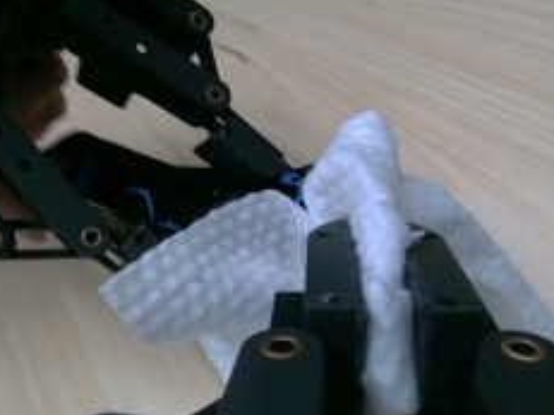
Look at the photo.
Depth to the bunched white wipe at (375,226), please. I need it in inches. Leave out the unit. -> 3.8
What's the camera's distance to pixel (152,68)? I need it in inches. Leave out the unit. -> 5.8
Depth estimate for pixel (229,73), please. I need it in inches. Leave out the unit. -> 12.9
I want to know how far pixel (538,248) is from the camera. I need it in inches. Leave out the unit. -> 6.7
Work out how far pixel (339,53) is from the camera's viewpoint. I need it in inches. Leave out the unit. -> 11.7
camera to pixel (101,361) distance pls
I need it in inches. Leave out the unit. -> 8.1
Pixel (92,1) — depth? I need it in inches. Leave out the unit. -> 5.6
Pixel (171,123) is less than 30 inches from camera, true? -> yes
